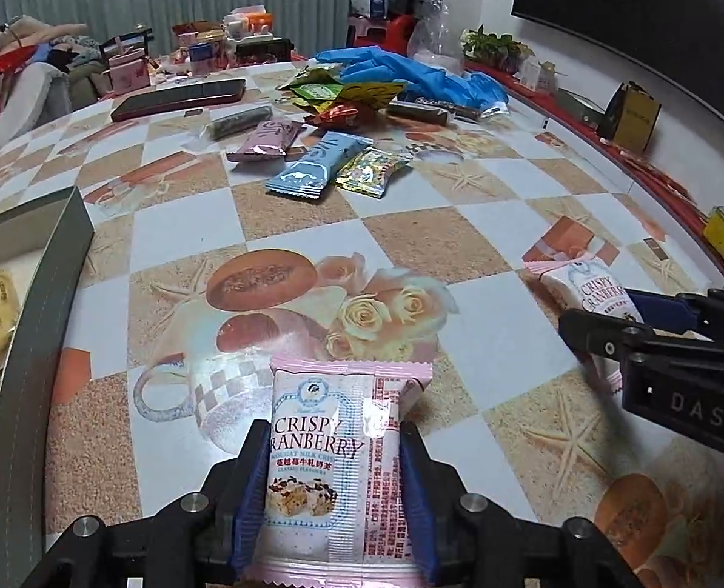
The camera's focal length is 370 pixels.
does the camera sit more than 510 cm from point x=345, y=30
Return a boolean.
false

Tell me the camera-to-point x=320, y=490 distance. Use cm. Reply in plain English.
9.1 cm or so.

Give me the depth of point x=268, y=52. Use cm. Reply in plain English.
Approximately 85.4 cm.

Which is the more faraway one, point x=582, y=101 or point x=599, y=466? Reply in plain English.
Point x=582, y=101 is the farther one.

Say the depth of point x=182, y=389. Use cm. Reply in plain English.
It's about 12.7 cm away.

